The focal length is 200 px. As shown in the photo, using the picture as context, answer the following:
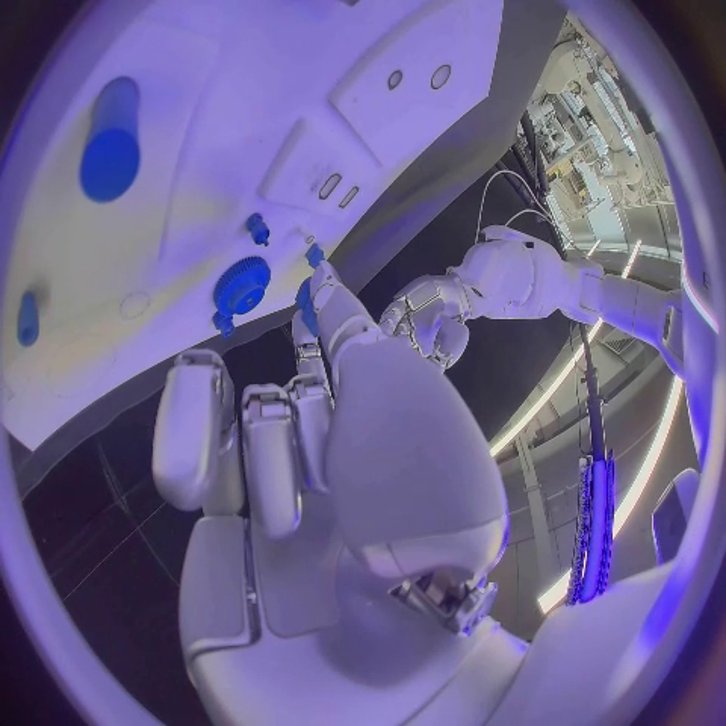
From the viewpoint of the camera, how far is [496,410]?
3.466 feet

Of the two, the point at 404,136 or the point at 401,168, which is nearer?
the point at 404,136

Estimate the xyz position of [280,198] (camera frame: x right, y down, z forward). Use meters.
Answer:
(-0.055, -0.096, 0.125)

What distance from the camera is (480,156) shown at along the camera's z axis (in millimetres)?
302

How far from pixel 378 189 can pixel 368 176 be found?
0.167 ft

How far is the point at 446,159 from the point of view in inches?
9.61

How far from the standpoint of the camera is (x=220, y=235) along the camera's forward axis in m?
0.117

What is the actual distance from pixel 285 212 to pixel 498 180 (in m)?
0.698

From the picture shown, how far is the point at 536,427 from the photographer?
7.556ft

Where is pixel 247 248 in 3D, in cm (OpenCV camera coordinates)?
(-9.4, -7.9, 15.2)

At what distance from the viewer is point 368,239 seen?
352 mm

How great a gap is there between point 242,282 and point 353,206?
13.6 cm

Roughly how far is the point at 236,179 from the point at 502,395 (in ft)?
4.466

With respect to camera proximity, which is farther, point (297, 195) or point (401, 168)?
point (401, 168)

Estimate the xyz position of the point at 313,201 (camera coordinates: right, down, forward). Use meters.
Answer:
(-0.037, -0.111, 0.154)

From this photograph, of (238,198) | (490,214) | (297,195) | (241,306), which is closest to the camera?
(238,198)

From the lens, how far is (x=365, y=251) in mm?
403

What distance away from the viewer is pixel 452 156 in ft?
0.800

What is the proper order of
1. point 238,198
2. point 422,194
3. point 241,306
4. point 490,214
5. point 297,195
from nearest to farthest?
1. point 238,198
2. point 297,195
3. point 241,306
4. point 422,194
5. point 490,214

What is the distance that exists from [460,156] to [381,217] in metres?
0.176

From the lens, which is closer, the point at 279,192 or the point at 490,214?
the point at 279,192

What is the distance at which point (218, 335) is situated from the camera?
0.768 feet
